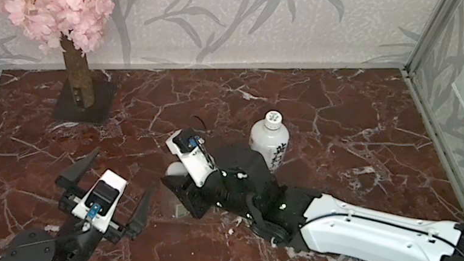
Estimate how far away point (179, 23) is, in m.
1.17
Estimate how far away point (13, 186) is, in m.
1.00
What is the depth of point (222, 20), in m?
1.17
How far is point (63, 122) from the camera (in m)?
1.11
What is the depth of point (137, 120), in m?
1.12
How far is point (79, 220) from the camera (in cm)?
60.8
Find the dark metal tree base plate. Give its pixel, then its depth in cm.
(66, 109), 113.6 cm
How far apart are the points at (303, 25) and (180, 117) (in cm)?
40.8
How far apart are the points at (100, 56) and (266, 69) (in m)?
0.47
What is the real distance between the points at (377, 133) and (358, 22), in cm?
29.9
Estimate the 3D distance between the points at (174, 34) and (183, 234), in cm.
53.0
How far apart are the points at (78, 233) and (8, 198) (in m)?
0.46
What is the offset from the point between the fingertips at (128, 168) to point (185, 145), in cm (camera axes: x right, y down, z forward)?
8.8, -3.3, 0.9
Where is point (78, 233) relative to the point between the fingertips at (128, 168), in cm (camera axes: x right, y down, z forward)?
-5.6, 7.6, -8.4
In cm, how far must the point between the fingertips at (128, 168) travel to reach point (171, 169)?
12.9
